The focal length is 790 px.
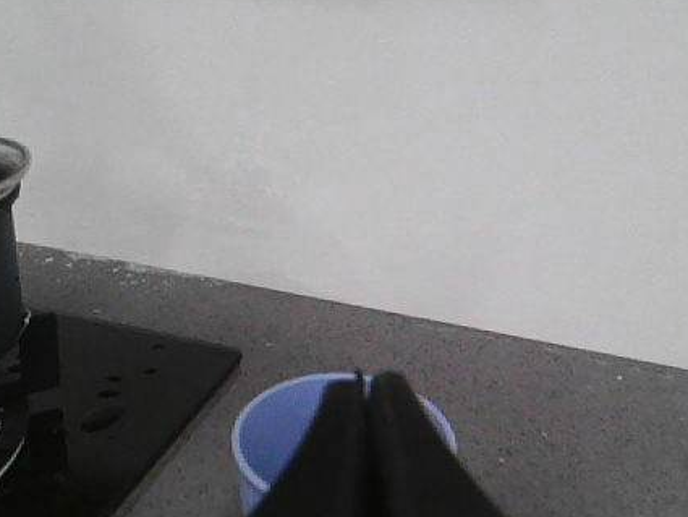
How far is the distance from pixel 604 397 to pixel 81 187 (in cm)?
42.2

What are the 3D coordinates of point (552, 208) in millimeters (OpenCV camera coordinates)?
(141, -34, 529)

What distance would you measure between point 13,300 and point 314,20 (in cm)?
25.9

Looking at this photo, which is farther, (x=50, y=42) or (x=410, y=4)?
(x=50, y=42)

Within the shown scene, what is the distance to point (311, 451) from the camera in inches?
3.60

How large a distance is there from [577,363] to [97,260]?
15.09 inches

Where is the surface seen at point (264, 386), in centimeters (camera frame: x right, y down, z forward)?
(-5.0, 8.1, 50.9)

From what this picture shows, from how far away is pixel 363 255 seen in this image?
58.9 cm

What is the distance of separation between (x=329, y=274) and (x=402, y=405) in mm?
503

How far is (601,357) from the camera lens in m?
0.561

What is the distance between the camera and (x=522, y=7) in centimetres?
48.2

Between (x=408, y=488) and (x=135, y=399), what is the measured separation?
0.420 metres

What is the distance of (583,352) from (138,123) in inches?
14.45

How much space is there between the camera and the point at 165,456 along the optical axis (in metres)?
0.446

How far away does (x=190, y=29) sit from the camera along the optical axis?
55.5 cm

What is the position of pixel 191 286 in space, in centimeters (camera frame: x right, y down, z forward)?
(-11.8, 2.1, 62.3)

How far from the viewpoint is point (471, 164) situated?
0.533 meters

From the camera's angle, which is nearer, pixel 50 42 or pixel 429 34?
pixel 429 34

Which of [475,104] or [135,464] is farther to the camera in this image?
[475,104]

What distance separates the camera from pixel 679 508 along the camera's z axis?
42.9 cm

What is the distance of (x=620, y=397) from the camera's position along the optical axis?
20.34 inches

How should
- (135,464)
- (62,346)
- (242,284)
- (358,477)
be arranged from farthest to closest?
(242,284) → (62,346) → (135,464) → (358,477)

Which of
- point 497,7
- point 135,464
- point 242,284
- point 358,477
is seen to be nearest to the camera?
point 358,477
